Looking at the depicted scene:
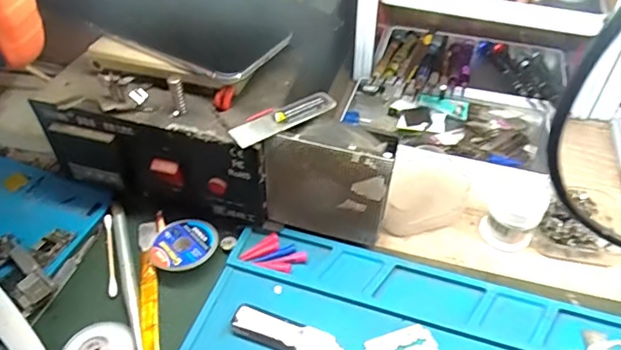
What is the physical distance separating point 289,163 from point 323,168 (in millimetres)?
21

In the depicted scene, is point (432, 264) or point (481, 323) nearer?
point (481, 323)

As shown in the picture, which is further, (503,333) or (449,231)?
(449,231)

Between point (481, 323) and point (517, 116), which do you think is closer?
point (481, 323)

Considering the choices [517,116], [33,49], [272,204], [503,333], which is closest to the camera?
[33,49]

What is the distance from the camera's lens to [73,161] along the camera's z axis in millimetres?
333

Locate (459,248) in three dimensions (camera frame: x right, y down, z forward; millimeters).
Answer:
(107, 52, 341)

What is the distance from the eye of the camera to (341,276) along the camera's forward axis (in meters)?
0.313

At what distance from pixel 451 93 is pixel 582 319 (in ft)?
0.706

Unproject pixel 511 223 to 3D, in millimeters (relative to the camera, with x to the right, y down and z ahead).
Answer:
(137, 33, 324)

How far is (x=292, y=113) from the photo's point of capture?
0.294 m

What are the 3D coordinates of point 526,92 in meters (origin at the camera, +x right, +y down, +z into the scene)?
(0.199, -0.075, 0.439)

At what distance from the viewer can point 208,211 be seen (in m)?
0.337

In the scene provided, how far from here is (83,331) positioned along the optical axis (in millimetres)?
283

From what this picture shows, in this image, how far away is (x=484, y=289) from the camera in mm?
306

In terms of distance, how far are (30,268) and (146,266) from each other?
7.4 cm

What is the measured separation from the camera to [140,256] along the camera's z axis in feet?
1.067

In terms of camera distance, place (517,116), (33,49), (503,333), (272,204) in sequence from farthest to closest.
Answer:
(517,116), (272,204), (503,333), (33,49)

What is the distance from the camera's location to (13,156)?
40.2 cm

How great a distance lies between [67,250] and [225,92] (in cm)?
15.5

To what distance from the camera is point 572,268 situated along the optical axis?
0.327 meters

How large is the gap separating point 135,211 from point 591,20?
0.384 m

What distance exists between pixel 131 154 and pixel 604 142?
393 mm
